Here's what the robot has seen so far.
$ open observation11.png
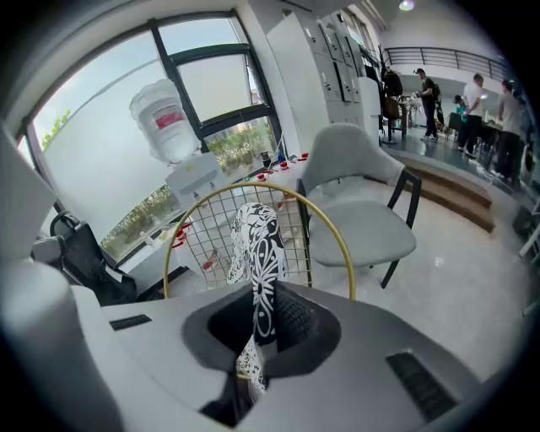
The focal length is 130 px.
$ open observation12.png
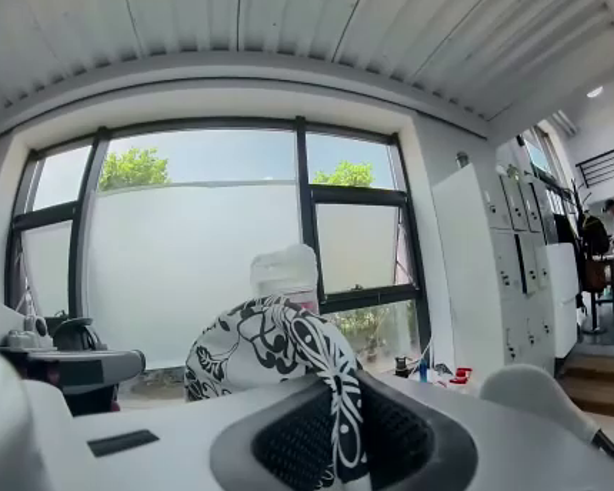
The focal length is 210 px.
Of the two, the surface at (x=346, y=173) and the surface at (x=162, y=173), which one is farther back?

The surface at (x=346, y=173)

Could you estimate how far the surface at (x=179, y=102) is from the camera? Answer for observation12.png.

Around 55.1 inches

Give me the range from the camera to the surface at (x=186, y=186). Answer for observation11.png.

Around 24.2 inches

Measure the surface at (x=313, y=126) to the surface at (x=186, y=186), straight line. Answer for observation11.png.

Around 47.1 inches

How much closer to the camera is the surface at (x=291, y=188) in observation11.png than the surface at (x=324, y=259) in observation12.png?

16.4 inches

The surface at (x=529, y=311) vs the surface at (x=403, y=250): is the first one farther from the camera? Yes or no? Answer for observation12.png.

No

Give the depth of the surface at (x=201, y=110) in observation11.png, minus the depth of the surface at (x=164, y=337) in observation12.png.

-12.3 inches

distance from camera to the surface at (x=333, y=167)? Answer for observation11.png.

Around 23.3 inches

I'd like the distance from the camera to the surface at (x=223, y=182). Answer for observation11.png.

Around 28.8 inches

